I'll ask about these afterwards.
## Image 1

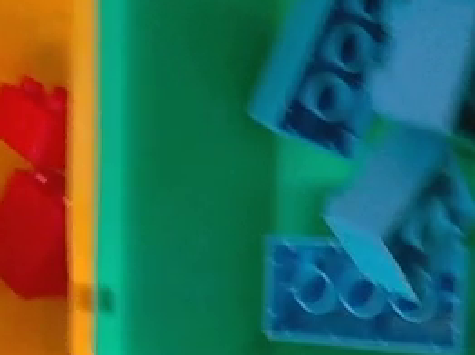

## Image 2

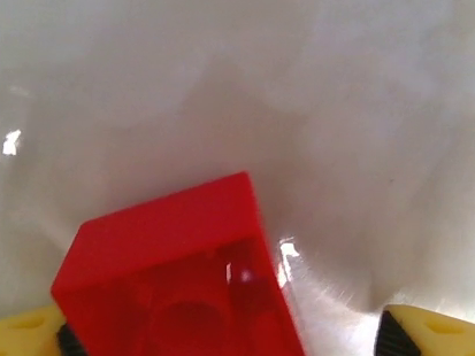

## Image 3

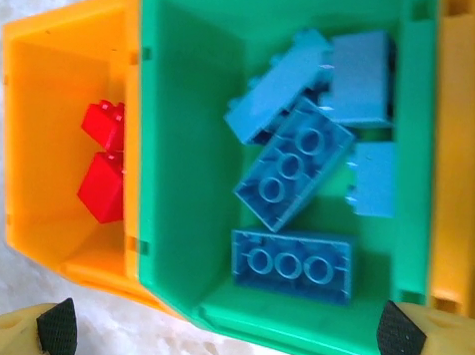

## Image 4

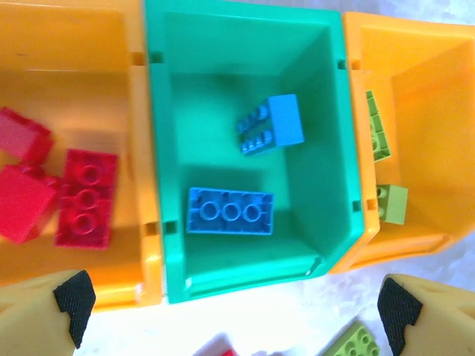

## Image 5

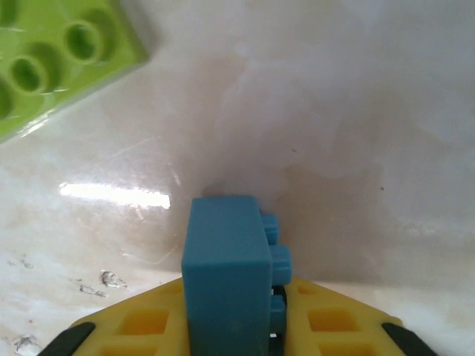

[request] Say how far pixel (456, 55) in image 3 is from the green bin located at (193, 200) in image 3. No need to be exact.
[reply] Approx. 13cm
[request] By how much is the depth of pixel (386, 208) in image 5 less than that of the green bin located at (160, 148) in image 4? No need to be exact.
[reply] 6cm
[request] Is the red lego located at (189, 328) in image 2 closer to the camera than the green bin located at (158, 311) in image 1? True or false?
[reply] True
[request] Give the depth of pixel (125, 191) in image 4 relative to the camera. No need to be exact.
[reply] Approx. 22cm
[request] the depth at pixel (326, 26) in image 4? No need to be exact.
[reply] Approx. 18cm
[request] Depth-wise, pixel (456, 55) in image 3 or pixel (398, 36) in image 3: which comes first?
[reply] Pixel (456, 55) in image 3
